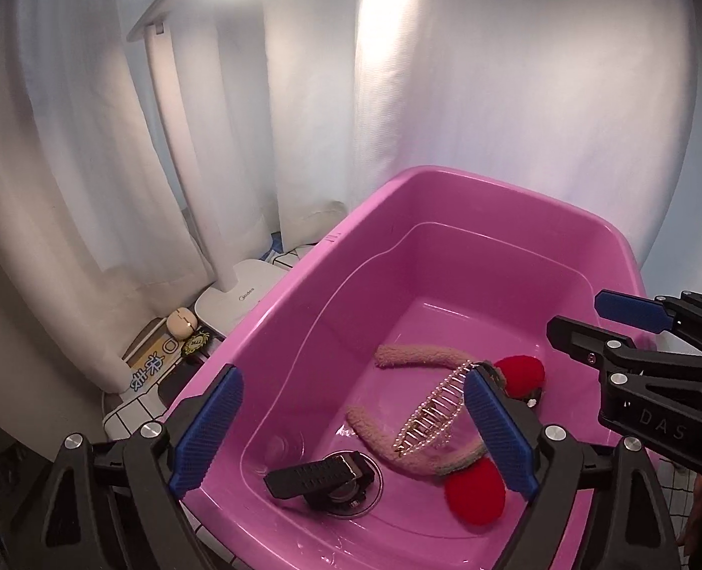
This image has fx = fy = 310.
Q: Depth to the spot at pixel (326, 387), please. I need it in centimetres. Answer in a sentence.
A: The spot at pixel (326, 387) lies at roughly 26 centimetres from the camera.
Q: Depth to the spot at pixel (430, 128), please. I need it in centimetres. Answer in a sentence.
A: The spot at pixel (430, 128) lies at roughly 28 centimetres from the camera.
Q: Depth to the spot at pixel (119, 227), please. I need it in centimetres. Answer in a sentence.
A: The spot at pixel (119, 227) lies at roughly 31 centimetres from the camera.
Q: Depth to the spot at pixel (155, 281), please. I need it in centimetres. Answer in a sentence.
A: The spot at pixel (155, 281) lies at roughly 38 centimetres from the camera.
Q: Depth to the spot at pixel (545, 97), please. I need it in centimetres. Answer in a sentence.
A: The spot at pixel (545, 97) lies at roughly 22 centimetres from the camera.
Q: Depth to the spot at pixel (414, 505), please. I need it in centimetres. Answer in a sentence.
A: The spot at pixel (414, 505) lies at roughly 23 centimetres from the camera.
